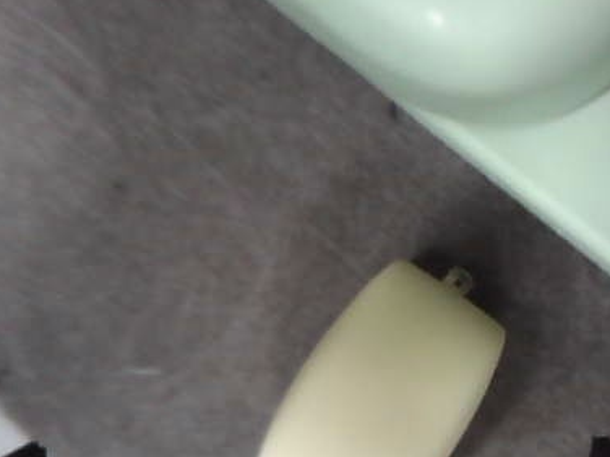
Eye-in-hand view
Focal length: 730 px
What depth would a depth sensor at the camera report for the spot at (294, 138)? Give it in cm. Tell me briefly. Depth: 19.6cm.
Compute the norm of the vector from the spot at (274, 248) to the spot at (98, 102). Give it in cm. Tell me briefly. Looks like 6.8cm.
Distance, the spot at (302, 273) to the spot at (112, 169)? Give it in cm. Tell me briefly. ~6.4cm
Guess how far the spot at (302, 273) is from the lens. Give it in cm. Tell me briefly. Somewhere near 19.5cm.
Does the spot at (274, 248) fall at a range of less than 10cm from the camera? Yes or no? No.
